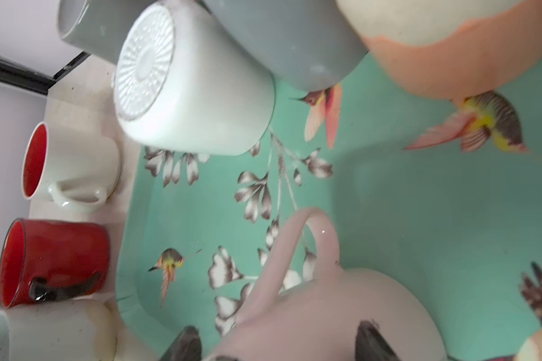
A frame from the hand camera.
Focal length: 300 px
- will need to grip the red mug at (54, 262), how wide is it
Roughly is fine. Say it as you would aloud.
- Eight centimetres.
- What is the true length of the red mug at (54, 262), not its size in pixels? Roughly is fine. Say it as you would aloud.
- Twelve centimetres.
